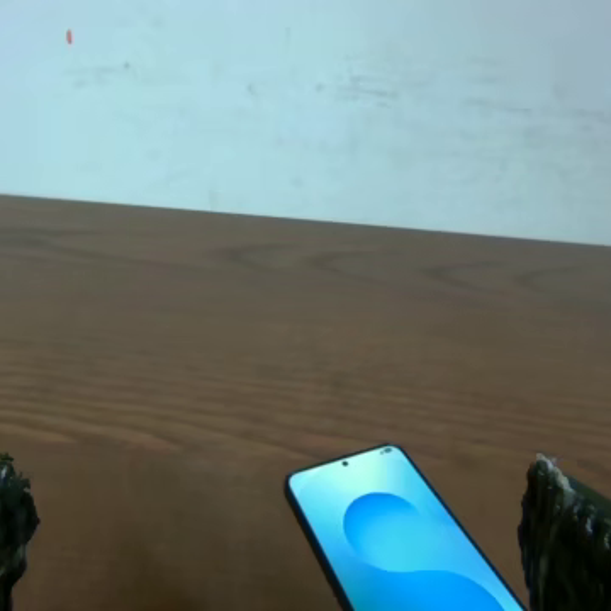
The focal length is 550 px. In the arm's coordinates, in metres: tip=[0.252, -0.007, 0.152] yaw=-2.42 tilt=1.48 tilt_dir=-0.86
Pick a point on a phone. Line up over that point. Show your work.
Phone: pixel (401, 559)
Going straight down, the gripper lands: below the image
Gap right in the image ≈ 0.070 m
Gap up in the image ≈ 0.098 m
Image right, in the arm's axes = (cos(yaw), sin(yaw)) = (cos(-2.42), sin(-2.42)) = (-0.751, -0.661)
Image up, in the arm's axes = (-sin(yaw), cos(yaw)) = (0.661, -0.751)
Move = gap right · image right + gap up · image up = 0.070 · (-0.751, -0.661) + 0.098 · (0.661, -0.751) = (0.012, -0.120) m
Goal = tip + move = (0.252, -0.007) + (0.012, -0.120) = (0.264, -0.127) m
Length of the move = √(0.012² + (-0.120)²) = 0.121 m
Lined up before moving (within 0.02 m)? 0.121 ≥ 0.02, so no
